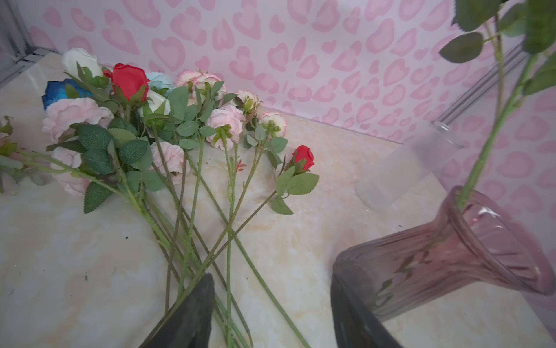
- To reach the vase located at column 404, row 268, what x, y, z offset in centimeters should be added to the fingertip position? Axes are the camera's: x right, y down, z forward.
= [16.0, 5.5, 13.7]
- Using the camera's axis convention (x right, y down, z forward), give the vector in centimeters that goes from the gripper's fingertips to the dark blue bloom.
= [-33.2, -16.7, 20.6]
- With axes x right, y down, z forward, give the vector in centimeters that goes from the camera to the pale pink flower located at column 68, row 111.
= [-25.9, -7.4, 24.9]
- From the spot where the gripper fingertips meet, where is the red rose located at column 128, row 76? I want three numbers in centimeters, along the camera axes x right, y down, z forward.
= [-21.3, -18.8, 19.9]
